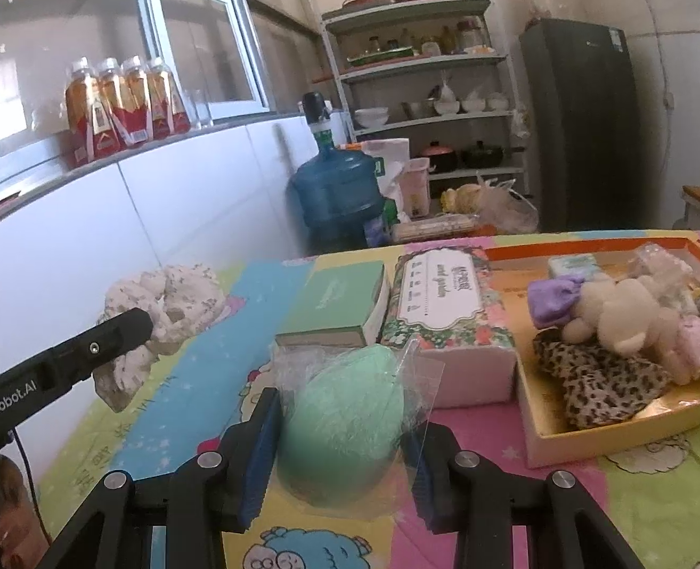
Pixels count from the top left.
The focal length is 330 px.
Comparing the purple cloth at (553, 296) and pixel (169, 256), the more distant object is pixel (169, 256).
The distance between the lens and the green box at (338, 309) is 0.220 meters.
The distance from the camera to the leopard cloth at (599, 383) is 0.148 meters.
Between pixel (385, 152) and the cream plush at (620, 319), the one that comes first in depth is the cream plush at (620, 319).
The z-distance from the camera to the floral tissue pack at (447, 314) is 0.199 meters.
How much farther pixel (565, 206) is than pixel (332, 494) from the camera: 1.430 meters.
